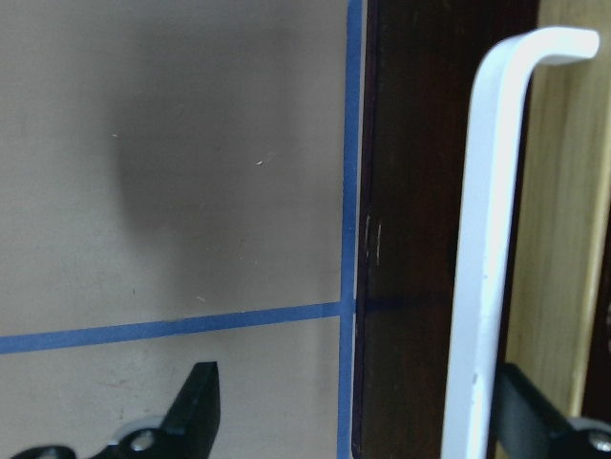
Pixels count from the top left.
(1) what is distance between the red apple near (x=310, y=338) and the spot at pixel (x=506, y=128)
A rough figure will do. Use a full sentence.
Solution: I can't spot any red apple.
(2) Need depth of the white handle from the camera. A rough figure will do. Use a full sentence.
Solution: The distance between the lens and the white handle is 0.12 m.
